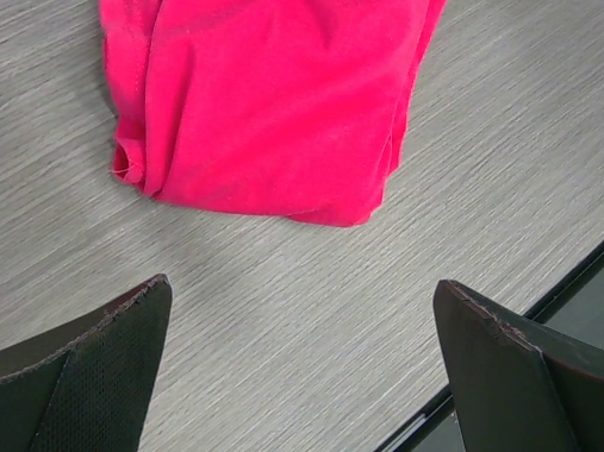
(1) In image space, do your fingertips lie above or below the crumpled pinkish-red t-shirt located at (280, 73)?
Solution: below
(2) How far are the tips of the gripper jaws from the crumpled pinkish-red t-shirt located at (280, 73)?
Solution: 14.2 centimetres
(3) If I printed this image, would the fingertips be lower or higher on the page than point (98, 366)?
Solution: higher
